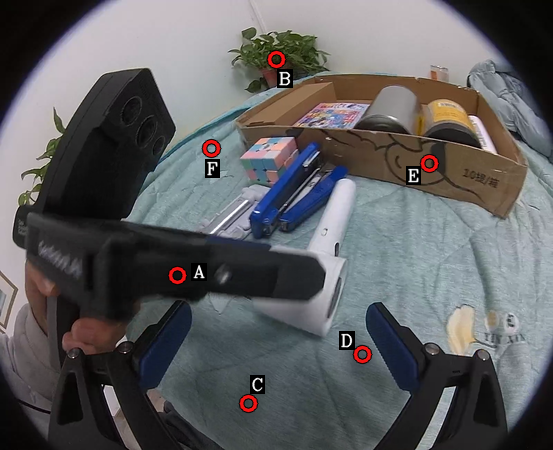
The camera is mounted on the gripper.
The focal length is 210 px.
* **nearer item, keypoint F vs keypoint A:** keypoint A
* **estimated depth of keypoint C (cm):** 11.9
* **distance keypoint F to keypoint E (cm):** 46.0
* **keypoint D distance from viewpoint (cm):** 12.5
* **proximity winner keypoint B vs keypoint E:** keypoint E
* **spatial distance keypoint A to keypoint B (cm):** 105.1
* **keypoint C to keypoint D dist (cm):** 8.9
